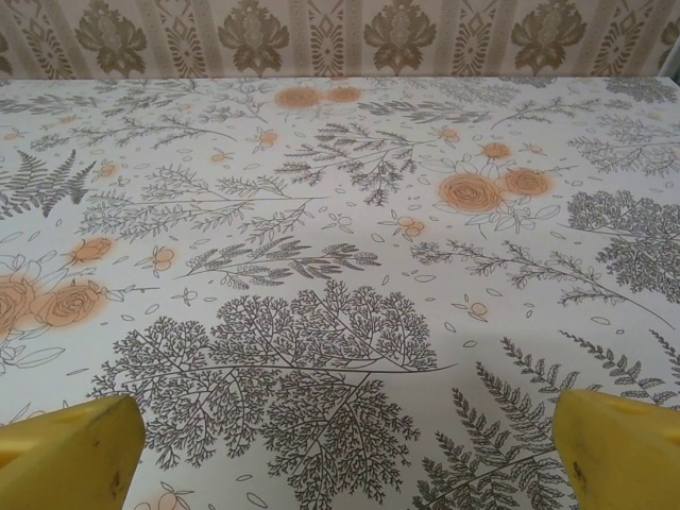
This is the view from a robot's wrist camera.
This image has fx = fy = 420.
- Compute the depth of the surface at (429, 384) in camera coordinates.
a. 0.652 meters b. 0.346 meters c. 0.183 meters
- c
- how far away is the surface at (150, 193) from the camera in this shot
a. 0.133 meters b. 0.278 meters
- b
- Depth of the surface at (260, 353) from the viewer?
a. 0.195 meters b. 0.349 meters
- a
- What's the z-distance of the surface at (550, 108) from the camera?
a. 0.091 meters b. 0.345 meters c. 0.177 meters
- b
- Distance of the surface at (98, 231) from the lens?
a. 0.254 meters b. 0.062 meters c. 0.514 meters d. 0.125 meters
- a
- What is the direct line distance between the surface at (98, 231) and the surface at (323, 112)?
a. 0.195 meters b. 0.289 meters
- a
